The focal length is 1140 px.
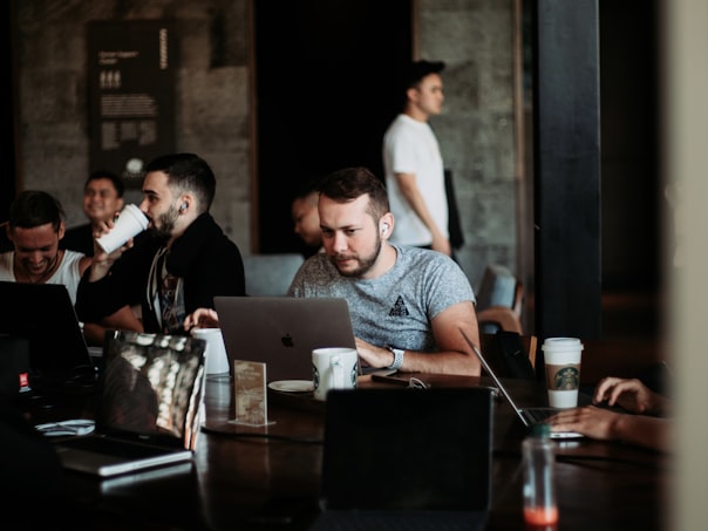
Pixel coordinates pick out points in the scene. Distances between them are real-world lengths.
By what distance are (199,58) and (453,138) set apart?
193 centimetres

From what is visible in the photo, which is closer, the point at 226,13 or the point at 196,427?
the point at 196,427

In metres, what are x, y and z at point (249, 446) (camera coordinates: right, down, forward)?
(-0.22, 0.38, 2.41)

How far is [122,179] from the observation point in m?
8.32

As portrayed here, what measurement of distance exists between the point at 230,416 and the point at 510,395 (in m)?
0.73

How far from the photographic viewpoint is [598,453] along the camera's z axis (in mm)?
2246

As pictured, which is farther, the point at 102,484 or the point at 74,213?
the point at 74,213

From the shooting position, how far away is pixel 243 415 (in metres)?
2.65

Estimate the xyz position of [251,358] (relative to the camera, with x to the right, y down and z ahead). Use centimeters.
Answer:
(-28, 26, 315)

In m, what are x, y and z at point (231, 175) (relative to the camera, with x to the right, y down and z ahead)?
(-0.90, -0.66, 8.33)

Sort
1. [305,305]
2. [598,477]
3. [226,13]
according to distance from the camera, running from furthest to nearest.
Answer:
1. [226,13]
2. [305,305]
3. [598,477]

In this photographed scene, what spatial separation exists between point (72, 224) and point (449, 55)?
3057 millimetres

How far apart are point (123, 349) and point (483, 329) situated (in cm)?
337

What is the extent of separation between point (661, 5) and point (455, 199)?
7388 millimetres

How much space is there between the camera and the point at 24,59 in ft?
27.6

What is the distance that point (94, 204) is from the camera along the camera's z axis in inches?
265

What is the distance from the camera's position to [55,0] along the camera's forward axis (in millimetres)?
8346

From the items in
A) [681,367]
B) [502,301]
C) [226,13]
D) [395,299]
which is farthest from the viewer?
[226,13]

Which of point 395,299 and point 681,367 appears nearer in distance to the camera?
point 681,367

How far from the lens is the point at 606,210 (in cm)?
1260

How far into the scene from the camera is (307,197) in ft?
19.3

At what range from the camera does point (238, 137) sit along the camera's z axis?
832 cm

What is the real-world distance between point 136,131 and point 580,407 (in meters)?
6.18
